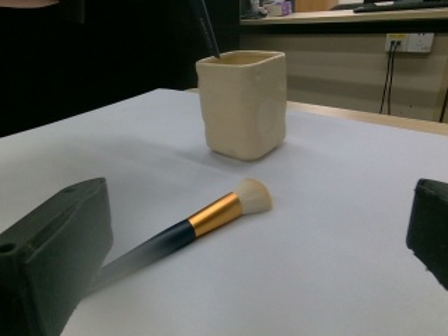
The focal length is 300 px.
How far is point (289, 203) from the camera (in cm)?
27.7
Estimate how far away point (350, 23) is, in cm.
103.9
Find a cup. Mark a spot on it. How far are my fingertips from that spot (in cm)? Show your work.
Where the fingertips would meet: pixel (254, 190), depth ≈ 11.2 cm
Cup: pixel (242, 104), depth ≈ 31.1 cm
Ahead = object depth − fingertip depth = 31.1 − 11.2 = 19.9 cm
Right of the fingertips ≈ 0.4 cm
Down from the fingertips ≈ -7.4 cm
Total distance = √(ahead² + right² + down²) = √(19.9² + 0.4² + (-7.4)²) = 21.2 cm
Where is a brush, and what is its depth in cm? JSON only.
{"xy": [205, 221], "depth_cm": 24.3}
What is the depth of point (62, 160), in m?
0.407
